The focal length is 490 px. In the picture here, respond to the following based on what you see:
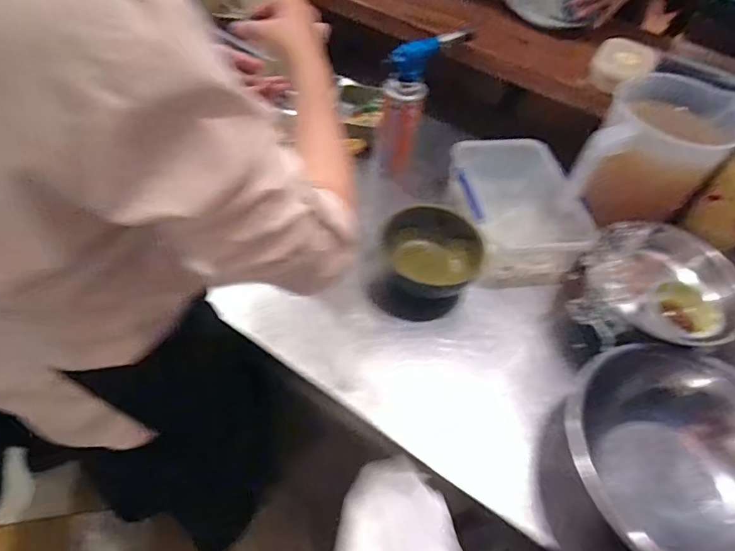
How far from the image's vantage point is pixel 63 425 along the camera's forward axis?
0.509 m

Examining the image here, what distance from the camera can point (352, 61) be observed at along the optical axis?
130.2cm

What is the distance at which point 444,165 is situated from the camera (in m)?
0.944

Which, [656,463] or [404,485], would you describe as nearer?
[404,485]

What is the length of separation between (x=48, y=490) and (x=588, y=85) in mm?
1467

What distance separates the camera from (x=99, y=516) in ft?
3.724

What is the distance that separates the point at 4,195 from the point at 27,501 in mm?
1207

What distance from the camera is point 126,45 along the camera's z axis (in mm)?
262

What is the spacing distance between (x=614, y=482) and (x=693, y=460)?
0.294ft

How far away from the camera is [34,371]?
1.570 ft

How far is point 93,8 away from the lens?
0.830 feet

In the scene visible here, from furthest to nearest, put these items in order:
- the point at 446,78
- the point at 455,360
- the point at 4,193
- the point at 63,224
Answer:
the point at 446,78 > the point at 455,360 > the point at 63,224 > the point at 4,193

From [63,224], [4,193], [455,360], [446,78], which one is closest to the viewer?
[4,193]

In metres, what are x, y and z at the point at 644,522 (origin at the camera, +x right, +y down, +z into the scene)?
(0.324, 0.290, 0.601)

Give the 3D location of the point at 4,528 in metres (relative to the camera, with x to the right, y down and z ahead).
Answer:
(-0.852, 0.594, 1.115)

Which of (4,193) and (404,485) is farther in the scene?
(404,485)

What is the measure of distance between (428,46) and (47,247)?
0.613 metres

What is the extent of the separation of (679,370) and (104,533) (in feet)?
3.980

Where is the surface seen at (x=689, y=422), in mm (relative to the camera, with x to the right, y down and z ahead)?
(376, 173, 602)

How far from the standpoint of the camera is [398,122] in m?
0.803

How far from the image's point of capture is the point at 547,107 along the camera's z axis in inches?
35.82

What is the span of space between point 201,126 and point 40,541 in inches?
49.86

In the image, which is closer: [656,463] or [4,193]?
[4,193]
